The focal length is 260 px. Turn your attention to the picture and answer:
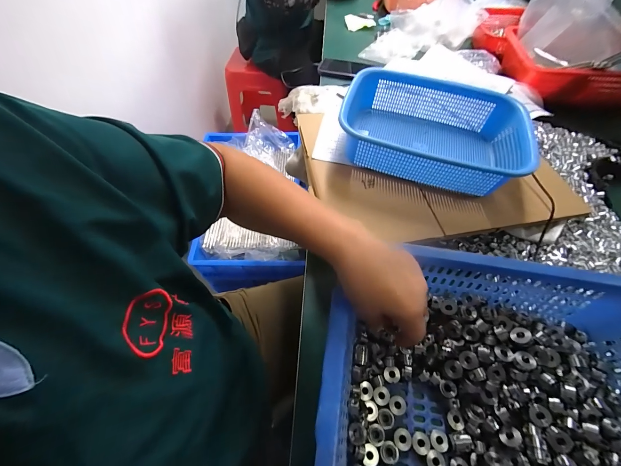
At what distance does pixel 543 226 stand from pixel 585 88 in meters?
0.403

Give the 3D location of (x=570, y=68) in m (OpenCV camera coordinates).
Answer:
(0.565, -0.356, 0.575)

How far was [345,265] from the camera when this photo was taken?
25.3 centimetres

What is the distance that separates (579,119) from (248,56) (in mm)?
1280

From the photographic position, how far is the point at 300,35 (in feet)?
3.641

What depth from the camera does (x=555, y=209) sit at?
16.42 inches

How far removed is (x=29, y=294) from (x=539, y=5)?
988 millimetres

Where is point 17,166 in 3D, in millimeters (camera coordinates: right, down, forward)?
(-156, -35, 141)

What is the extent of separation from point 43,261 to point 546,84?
884 mm

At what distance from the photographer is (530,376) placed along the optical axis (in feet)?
0.980

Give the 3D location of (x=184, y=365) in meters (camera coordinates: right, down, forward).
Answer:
(-0.093, 0.097, 0.195)

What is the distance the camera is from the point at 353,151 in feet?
1.466

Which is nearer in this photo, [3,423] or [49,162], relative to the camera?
[3,423]

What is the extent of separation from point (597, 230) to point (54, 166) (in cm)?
66.9

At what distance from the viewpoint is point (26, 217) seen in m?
0.140

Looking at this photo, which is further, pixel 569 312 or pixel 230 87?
pixel 230 87

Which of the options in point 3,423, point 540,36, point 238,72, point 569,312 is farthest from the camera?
point 238,72

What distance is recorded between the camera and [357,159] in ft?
1.415

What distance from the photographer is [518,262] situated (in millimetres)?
306

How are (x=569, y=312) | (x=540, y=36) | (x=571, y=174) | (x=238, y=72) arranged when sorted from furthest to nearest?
(x=238, y=72)
(x=540, y=36)
(x=571, y=174)
(x=569, y=312)

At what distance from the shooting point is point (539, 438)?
0.887 ft

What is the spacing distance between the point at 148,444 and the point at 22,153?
0.183 m

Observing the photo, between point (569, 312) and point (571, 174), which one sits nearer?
point (569, 312)
